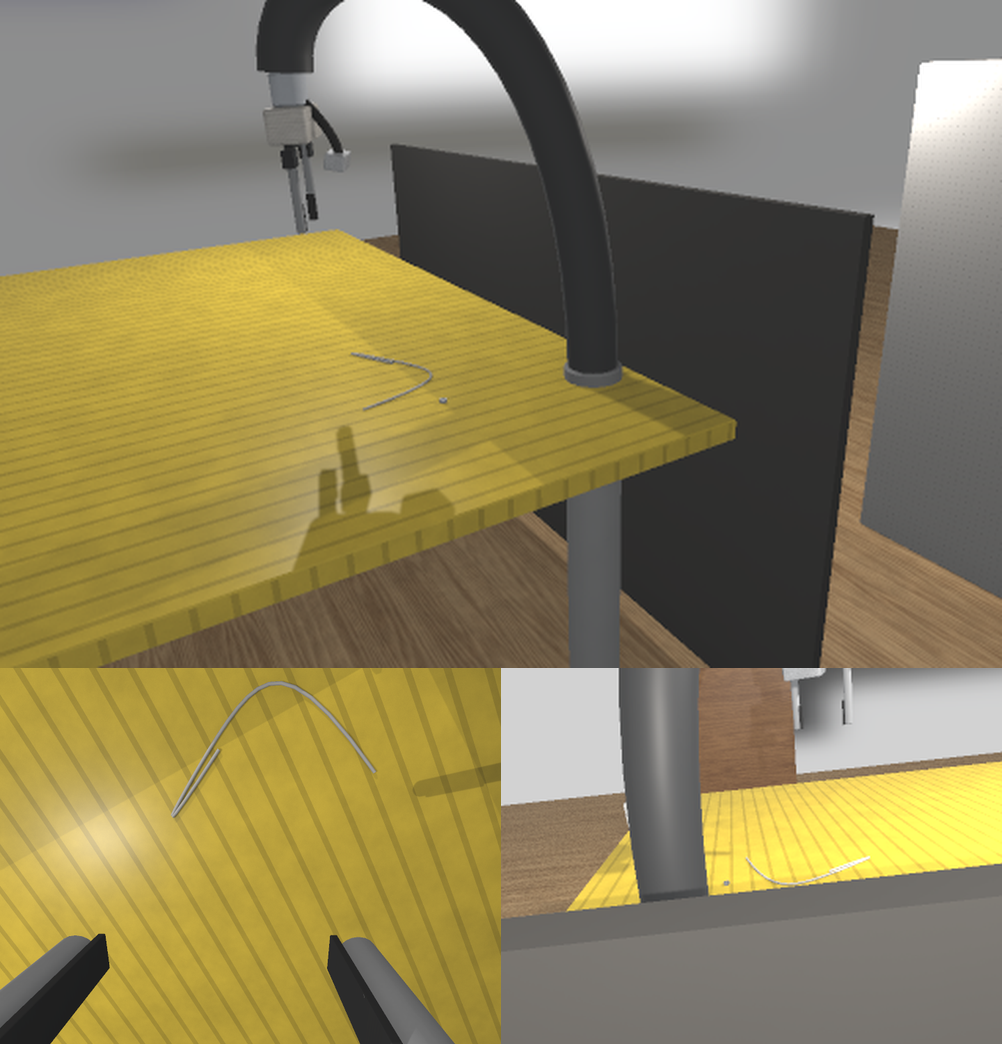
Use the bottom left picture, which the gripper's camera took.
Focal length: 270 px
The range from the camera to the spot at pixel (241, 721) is 0.302 metres.
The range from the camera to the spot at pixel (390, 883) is 0.342 metres.
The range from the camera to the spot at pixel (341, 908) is 0.351 metres.
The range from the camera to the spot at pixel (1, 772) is 0.324 metres.
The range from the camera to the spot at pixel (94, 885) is 0.354 metres.
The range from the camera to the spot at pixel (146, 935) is 0.370 metres.
